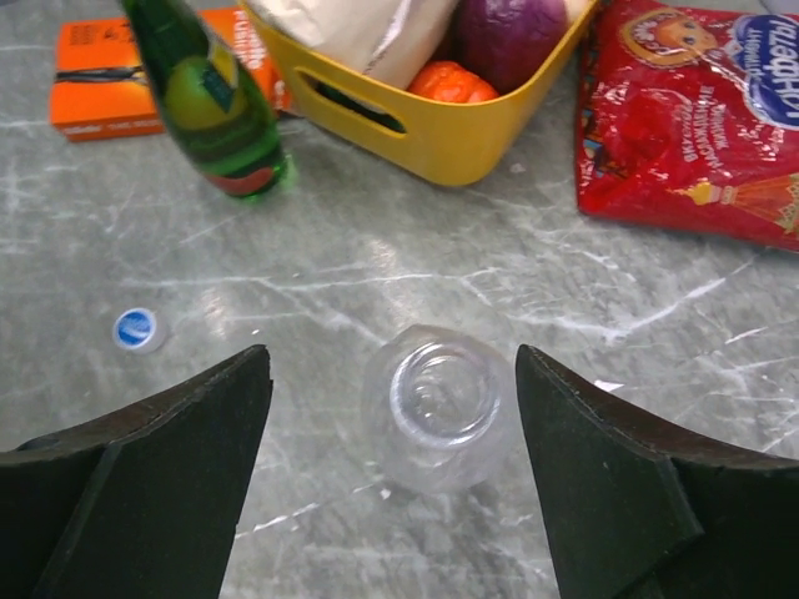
**Question:** To slide the bottle at (215, 111) away from the centre of the photo, which side of it should I push, left or right?
**Answer:** right

**Question:** If the image is split into two equal columns numbered 0 and 1 from the left, which holds the bottle at (215, 111), column 0 or column 1?
**Answer:** column 0

**Question:** Which of the cap at (140, 333) or the bottle at (215, 111) survives longer if the picture is cropped upward from its bottom?
**Answer:** the bottle

